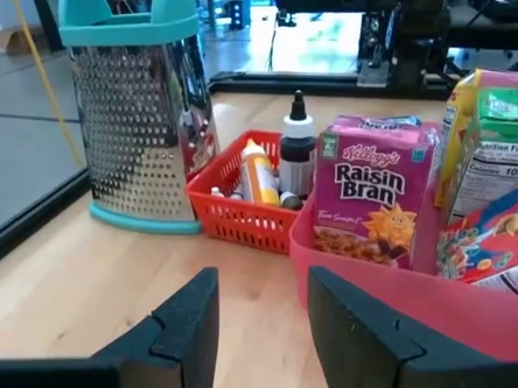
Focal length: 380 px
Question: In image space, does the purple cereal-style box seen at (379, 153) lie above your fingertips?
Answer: Yes.

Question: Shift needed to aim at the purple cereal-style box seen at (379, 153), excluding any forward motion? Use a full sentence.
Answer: To center the purple cereal-style box seen at (379, 153) on the tool axis, the gripper moves 88 millimetres to the right and 9 millimetres up.

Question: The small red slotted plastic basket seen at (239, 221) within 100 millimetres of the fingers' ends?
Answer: No

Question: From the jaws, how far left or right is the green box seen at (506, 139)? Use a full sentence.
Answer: I need to move sideways to line up with the green box seen at (506, 139), and the move is 180 millimetres to the right.

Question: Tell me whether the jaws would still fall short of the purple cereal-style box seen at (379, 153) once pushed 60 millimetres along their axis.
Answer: Yes

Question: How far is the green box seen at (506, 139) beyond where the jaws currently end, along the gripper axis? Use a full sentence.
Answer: Along the tool axis, the green box seen at (506, 139) sits beyond the tool tip by 160 millimetres.

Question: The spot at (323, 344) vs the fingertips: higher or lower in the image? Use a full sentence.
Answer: In the image, the spot at (323, 344) appears lower than the fingertips.

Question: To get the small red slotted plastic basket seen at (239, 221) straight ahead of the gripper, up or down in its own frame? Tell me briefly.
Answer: Go down.

